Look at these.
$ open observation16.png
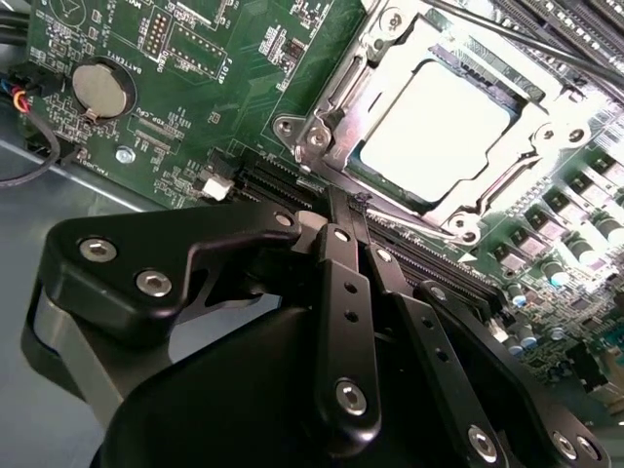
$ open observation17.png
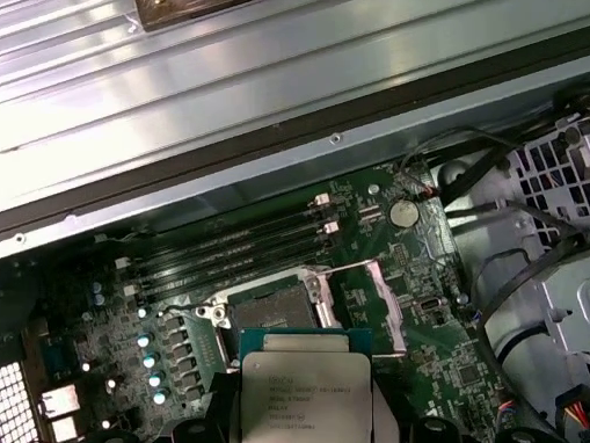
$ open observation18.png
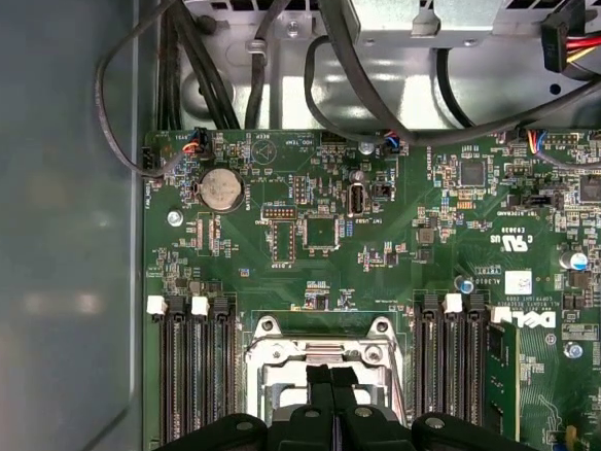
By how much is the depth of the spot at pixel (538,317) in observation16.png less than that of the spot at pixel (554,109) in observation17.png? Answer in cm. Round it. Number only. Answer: 11
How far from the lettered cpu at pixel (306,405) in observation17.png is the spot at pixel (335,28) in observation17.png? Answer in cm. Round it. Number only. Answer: 31
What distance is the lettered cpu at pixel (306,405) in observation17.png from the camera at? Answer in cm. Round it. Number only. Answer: 15
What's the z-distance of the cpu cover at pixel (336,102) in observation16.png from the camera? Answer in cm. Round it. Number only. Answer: 14
